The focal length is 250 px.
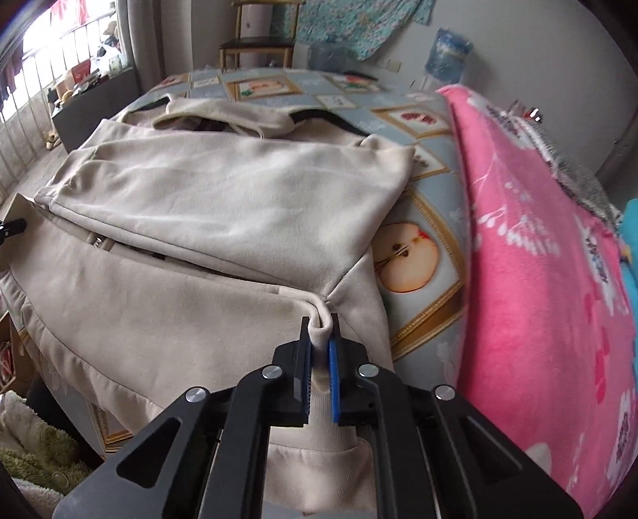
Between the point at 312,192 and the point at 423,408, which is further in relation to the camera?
the point at 312,192

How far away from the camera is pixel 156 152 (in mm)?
234

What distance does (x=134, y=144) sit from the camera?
234 mm

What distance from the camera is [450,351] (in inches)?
5.96

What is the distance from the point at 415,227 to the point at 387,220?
1.01 inches

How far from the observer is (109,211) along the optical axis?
0.558 ft

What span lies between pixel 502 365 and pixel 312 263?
177 millimetres

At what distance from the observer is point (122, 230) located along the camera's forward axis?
0.16 metres

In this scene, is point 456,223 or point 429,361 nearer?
point 429,361

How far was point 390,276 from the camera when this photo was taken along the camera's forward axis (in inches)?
7.14

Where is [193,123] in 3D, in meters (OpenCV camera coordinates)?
(-0.176, -0.192, 0.278)

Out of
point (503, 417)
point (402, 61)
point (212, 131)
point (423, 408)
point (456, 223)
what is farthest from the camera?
point (402, 61)

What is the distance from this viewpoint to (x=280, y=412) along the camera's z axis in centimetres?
6.0

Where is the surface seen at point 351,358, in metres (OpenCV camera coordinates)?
(0.012, 0.036, 0.084)

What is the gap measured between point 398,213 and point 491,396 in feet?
0.60

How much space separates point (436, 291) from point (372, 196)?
0.311 ft

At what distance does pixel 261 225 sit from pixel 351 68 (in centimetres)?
192.2

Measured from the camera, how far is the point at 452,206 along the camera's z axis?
9.04 inches

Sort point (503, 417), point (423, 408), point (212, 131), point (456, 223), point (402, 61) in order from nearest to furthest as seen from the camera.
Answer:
1. point (423, 408)
2. point (503, 417)
3. point (456, 223)
4. point (212, 131)
5. point (402, 61)

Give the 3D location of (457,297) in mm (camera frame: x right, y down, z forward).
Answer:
(110, 30, 174)

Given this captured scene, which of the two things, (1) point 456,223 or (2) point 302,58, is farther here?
(2) point 302,58

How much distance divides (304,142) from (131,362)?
0.902 ft

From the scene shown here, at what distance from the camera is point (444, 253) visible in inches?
7.63
